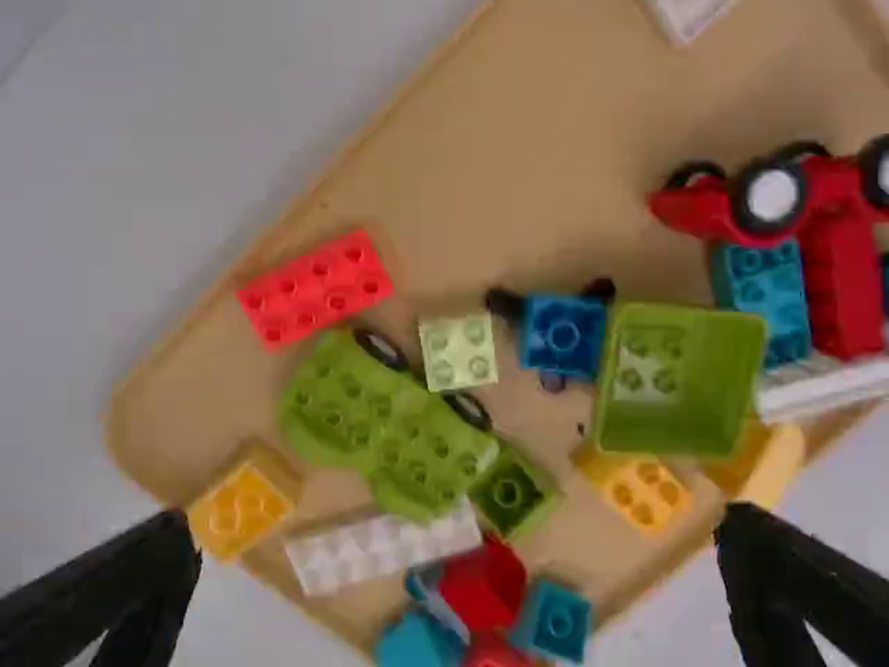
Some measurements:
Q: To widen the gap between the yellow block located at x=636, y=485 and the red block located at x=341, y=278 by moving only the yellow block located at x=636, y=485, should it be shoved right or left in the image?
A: right
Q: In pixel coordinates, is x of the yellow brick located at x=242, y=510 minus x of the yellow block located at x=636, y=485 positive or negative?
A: negative
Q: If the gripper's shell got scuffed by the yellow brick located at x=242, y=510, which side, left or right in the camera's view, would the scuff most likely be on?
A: left
